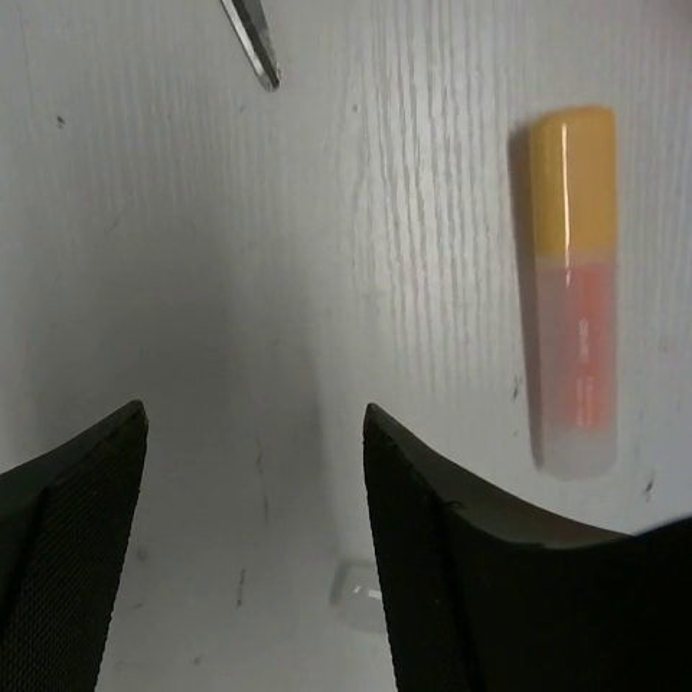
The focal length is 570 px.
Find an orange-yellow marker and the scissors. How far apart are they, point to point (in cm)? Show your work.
Orange-yellow marker: pixel (573, 143), depth ≈ 16.2 cm
Scissors: pixel (258, 32), depth ≈ 17.4 cm
Offset across the image ≈ 9.9 cm
Depth offset = 17.4 − 16.2 = 1.2 cm
Straight-line distance = √(offset across the image² + depth offset²) = √(9.9² + 1.2²) = 10.0 cm
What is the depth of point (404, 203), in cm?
18.3
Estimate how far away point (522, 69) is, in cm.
17.3
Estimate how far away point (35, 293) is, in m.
0.195
